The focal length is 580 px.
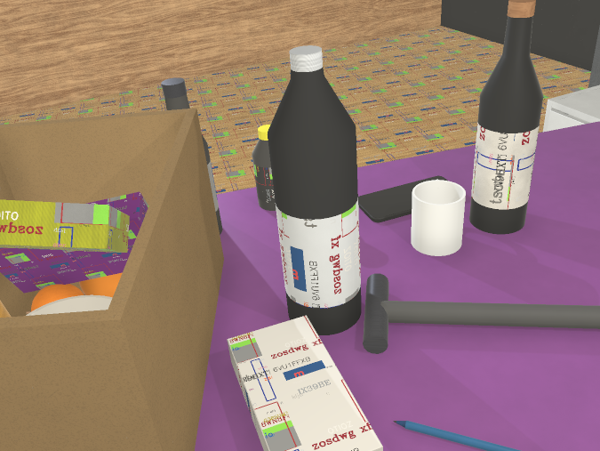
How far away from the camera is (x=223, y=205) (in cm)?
94.0

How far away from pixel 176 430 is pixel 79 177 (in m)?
0.375

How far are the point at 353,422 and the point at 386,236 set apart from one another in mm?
359

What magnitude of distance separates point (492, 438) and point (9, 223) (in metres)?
0.468

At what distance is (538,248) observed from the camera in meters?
0.775

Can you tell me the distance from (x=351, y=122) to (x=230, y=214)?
15.30 inches

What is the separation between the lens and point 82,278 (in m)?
0.677

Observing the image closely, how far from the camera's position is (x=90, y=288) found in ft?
2.307

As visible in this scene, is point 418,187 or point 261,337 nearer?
point 261,337

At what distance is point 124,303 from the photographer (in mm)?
388

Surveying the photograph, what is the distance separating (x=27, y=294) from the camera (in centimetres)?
75.6

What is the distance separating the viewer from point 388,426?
55.3 centimetres

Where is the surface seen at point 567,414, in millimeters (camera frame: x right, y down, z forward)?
(251, 177, 549)

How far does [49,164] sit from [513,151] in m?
0.580

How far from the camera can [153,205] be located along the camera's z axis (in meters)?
0.499

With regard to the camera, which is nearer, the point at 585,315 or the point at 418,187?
the point at 585,315

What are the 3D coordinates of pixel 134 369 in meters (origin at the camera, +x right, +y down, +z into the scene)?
(-0.113, 0.098, 0.398)

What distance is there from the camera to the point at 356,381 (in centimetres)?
60.4

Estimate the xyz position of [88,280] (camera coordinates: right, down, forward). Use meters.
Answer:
(-0.254, 0.066, 0.701)

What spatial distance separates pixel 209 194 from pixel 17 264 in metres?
0.233

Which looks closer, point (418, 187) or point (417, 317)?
point (417, 317)
